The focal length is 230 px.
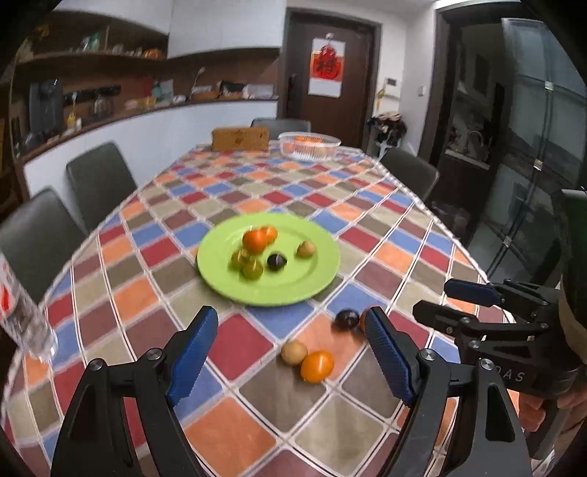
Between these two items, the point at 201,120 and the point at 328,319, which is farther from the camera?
the point at 201,120

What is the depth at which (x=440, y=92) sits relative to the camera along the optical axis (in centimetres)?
122.2

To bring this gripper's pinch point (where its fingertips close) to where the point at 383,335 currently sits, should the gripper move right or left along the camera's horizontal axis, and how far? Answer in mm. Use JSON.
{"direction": "right", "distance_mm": 42}

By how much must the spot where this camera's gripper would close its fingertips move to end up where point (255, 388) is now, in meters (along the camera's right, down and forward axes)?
(-0.036, 0.107, 0.066)

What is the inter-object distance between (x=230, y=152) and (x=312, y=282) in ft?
2.64

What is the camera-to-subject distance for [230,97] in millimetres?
1639

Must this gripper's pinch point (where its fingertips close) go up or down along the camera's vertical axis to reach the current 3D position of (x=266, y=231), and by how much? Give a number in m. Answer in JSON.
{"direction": "up", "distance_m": 0.064}

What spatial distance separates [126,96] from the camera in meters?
1.20

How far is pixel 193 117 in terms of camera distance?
1.63 metres

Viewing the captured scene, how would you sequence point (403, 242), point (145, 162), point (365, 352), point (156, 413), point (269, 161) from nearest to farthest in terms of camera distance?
point (156, 413) → point (365, 352) → point (403, 242) → point (269, 161) → point (145, 162)

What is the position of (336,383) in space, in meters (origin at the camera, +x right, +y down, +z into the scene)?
(0.048, 0.142, 0.205)

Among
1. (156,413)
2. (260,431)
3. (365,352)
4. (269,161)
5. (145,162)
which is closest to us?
(156,413)

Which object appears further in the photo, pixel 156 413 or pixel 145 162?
pixel 145 162

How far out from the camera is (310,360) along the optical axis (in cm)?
20.2

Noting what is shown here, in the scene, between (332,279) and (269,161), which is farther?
(269,161)

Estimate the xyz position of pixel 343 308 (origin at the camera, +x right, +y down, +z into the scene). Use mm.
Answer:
(70, 79, 289)

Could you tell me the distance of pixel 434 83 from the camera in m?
1.20

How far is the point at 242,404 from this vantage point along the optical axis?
180 mm

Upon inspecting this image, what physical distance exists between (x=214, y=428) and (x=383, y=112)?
2.58m

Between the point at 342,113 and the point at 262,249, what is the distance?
236.9cm

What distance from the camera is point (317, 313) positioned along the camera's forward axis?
0.923 feet

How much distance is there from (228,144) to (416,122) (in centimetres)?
172.7

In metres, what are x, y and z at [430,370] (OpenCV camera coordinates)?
(0.051, 0.044, 0.063)

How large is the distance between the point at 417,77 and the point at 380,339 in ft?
7.78

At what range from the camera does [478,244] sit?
1.13 meters

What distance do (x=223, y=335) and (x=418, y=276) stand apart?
32.5 cm

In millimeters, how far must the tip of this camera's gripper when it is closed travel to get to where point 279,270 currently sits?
203
